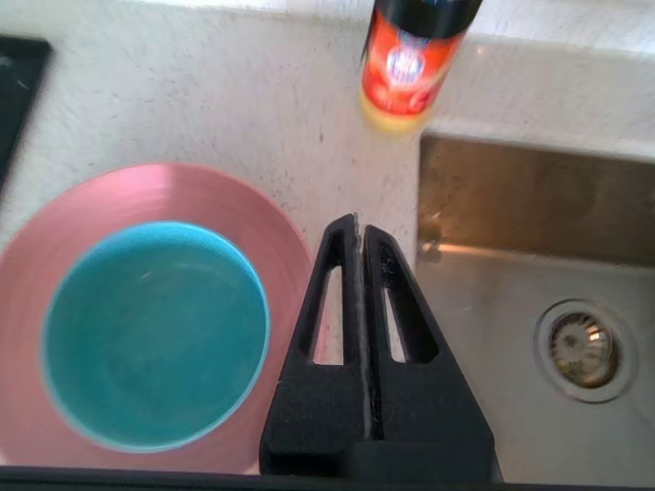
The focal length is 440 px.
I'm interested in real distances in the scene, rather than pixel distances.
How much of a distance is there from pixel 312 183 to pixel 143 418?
18.0 cm

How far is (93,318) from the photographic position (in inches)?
9.06

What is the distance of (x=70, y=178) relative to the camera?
0.944 feet

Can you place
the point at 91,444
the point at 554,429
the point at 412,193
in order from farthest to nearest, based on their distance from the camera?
1. the point at 554,429
2. the point at 412,193
3. the point at 91,444

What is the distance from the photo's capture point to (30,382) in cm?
23.3

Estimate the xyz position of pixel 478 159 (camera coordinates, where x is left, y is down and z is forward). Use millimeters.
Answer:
(-126, -72, 375)

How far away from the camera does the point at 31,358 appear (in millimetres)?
237

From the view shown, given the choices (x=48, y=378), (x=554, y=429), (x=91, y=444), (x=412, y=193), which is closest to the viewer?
(x=48, y=378)

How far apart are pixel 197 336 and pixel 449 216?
0.292 meters

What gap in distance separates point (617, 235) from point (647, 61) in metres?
0.173

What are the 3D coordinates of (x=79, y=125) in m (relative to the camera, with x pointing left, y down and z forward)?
(0.174, -0.084, 0.303)

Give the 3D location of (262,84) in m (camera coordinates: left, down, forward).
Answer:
(0.050, -0.123, 0.339)

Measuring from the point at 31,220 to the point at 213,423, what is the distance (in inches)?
6.29

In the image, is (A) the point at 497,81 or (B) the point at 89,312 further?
(A) the point at 497,81

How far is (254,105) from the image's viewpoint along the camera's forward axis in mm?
331

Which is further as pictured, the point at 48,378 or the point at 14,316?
the point at 14,316

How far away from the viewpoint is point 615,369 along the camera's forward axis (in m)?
0.491

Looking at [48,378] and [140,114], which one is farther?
[140,114]

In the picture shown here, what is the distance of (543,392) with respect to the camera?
18.86 inches

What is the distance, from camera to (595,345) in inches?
19.60

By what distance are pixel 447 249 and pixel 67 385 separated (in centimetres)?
40.4

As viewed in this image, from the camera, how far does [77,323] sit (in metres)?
0.219

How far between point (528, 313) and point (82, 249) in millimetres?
451
